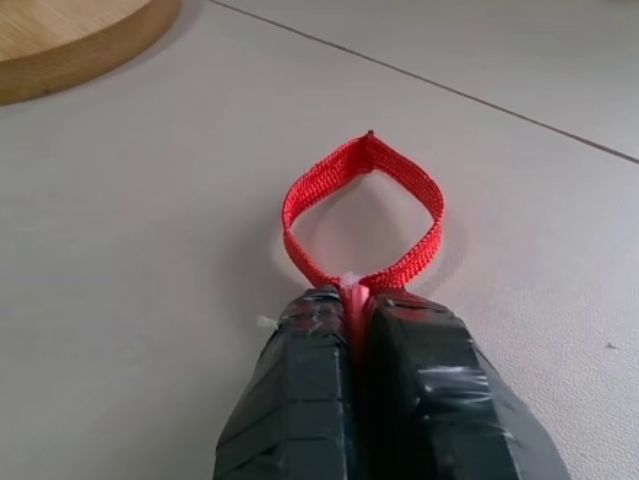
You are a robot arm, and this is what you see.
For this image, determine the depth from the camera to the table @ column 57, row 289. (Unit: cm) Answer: 11.8
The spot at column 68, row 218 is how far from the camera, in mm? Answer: 133
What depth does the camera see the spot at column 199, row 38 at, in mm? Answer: 193
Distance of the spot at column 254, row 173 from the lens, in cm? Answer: 14.4
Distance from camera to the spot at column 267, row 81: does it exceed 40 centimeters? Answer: Nope
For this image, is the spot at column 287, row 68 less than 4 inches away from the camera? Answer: Nope
